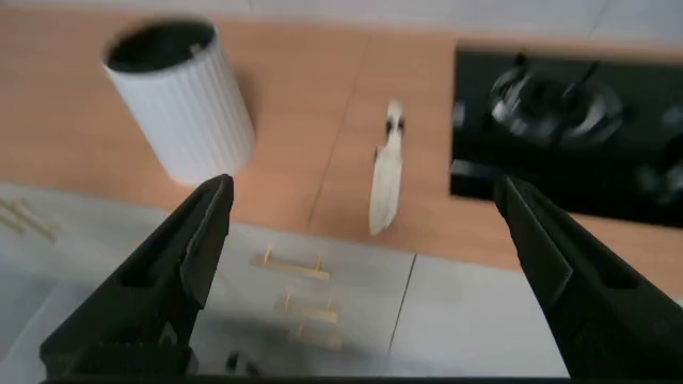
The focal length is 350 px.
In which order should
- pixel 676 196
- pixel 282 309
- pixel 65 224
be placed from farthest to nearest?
1. pixel 282 309
2. pixel 65 224
3. pixel 676 196

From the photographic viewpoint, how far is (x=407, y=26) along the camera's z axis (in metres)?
0.831

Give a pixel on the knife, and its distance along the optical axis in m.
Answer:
(386, 170), 0.537 m

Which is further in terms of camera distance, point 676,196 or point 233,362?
point 233,362

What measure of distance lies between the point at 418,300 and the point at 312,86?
46.2 cm

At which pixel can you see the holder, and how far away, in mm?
(183, 101), 423 mm

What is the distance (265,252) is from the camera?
0.596 meters

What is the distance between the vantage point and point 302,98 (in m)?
0.674

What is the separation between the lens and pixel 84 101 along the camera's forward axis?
0.709m

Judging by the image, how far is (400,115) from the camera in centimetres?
59.6

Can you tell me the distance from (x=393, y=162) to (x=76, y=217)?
60.2 centimetres

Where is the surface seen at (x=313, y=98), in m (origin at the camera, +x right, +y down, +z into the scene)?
(-0.050, -0.185, 0.673)

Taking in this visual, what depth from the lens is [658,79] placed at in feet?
2.163

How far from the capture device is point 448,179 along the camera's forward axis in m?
0.538

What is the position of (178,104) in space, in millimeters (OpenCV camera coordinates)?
(-195, -110, 421)

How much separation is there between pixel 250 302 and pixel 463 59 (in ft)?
2.649

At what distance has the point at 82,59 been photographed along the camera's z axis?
81.2 cm

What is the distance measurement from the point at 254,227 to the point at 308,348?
2.553 ft
